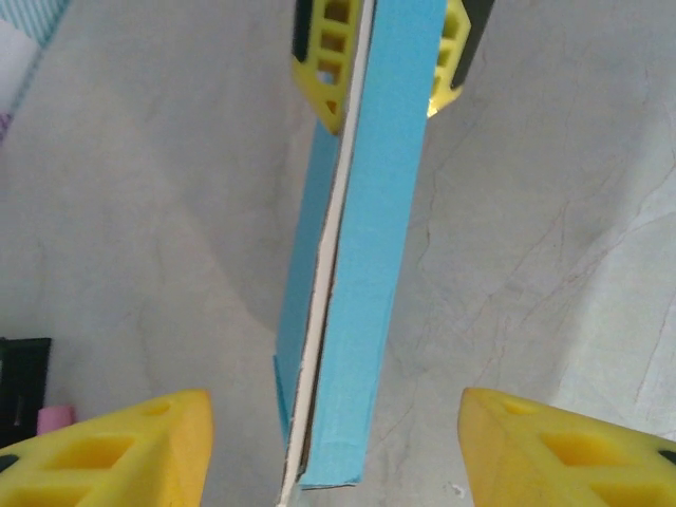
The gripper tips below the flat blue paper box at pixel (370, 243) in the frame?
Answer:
yes
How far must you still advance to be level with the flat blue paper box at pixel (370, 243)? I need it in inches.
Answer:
2.5
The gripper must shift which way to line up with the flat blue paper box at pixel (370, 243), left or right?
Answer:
right
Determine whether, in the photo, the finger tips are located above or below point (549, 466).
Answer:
above
